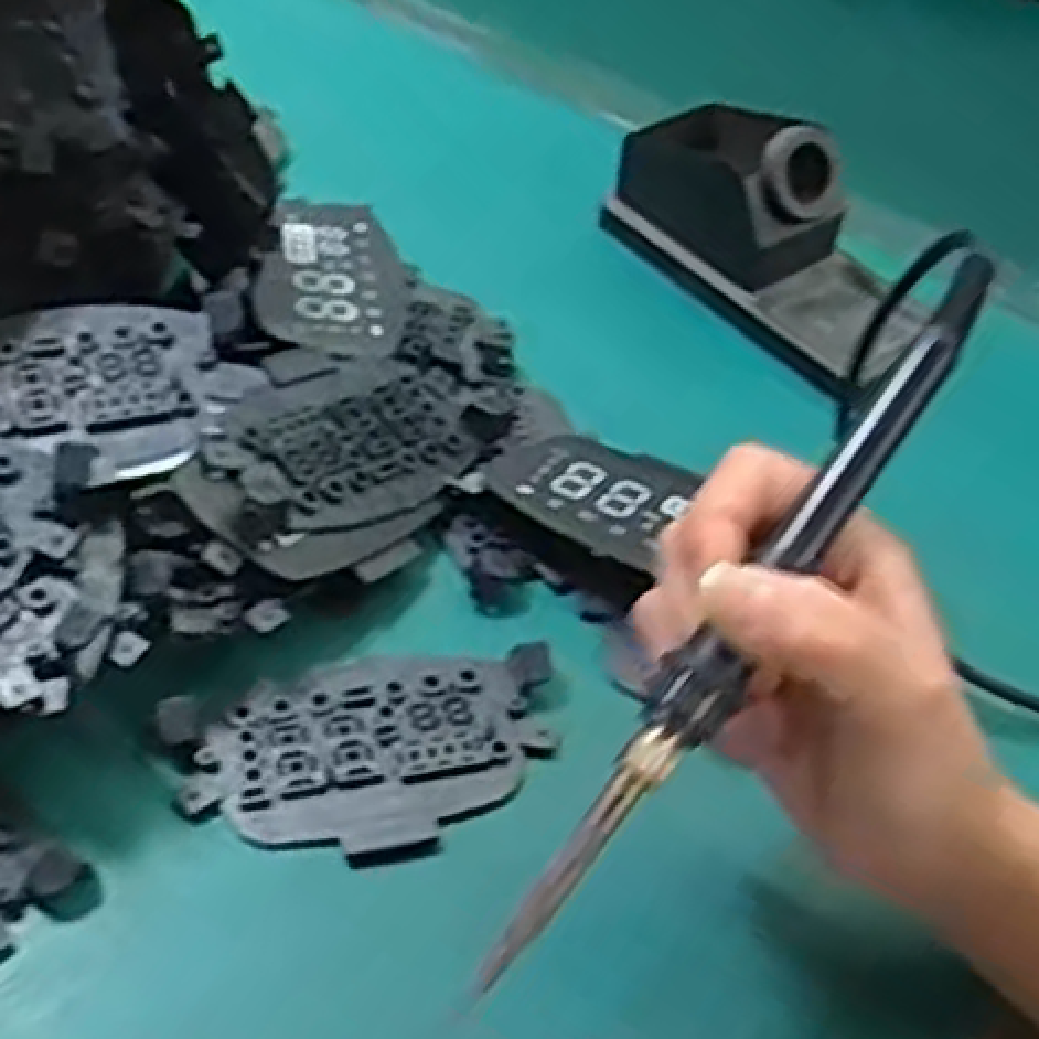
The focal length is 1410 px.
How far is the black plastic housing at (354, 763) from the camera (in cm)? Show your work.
Edges: (174, 801), (557, 737)
True size across the view ≈ 11.8 cm
Size in pixels = √((557 - 174)² + (801 - 737)²) = 388 px
Distance from the camera = focal length × true size / size in pixels = 1410 × 11.8 / 388 = 42.9 cm
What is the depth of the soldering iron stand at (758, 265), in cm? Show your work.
Edges: (630, 132), (873, 313)
True size across the view ≈ 12.6 cm
Size in pixels = √((873 - 630)² + (313 - 132)²) = 303 px
Distance from the camera = focal length × true size / size in pixels = 1410 × 12.6 / 303 = 58.6 cm
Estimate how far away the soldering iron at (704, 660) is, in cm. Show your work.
Edges: (936, 248), (486, 990)
True size across the view ≈ 20.4 cm
Size in pixels = √((936 - 486)² + (990 - 248)²) = 868 px
Distance from the camera = focal length × true size / size in pixels = 1410 × 20.4 / 868 = 33.1 cm
